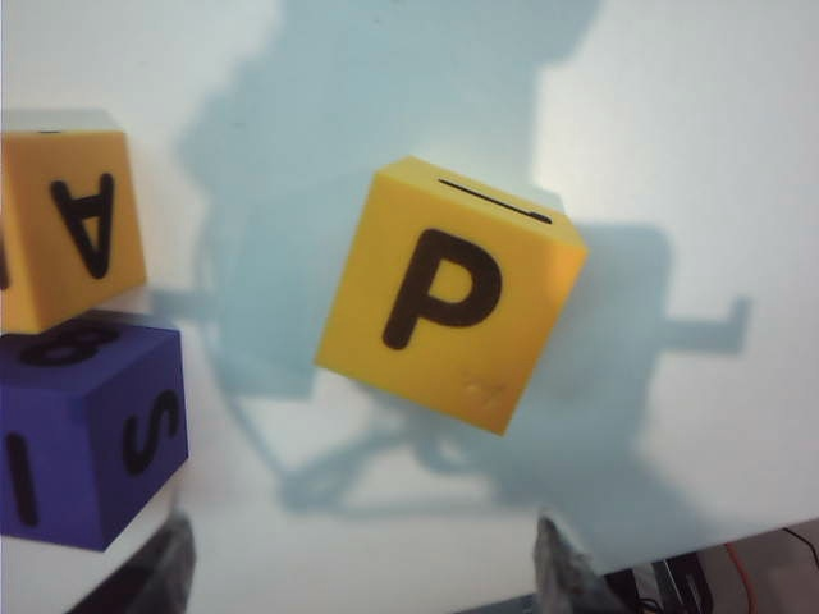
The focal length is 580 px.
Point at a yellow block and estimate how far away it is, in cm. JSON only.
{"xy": [462, 271], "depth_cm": 13.3}
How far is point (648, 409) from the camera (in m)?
0.190
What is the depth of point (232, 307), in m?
0.199
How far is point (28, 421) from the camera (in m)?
0.161
